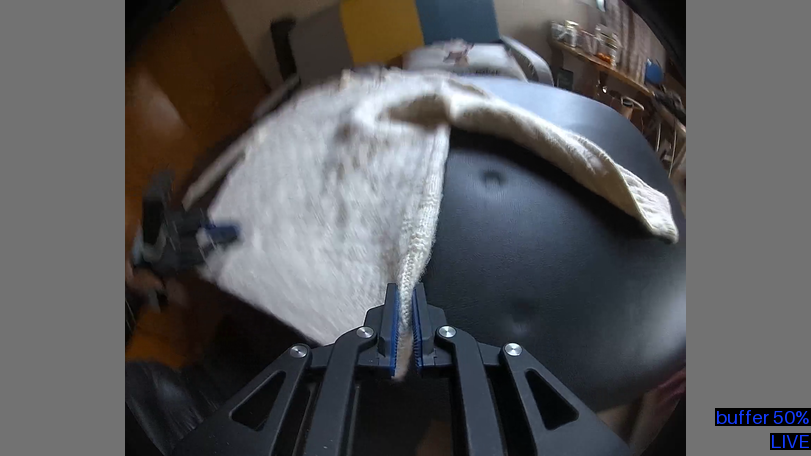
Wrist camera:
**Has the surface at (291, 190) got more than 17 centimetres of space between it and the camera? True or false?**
true

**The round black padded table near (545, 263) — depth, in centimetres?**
14.3 centimetres

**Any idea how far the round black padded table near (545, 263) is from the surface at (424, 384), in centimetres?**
13.0 centimetres

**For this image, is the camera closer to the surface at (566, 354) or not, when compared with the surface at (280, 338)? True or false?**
true

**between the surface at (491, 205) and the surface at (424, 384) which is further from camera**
the surface at (491, 205)

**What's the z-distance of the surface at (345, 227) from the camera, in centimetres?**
18.8 centimetres

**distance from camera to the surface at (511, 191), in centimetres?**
18.2 centimetres

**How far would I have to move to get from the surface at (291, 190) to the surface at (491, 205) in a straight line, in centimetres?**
22.5 centimetres

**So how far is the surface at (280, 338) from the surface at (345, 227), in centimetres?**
11.9 centimetres

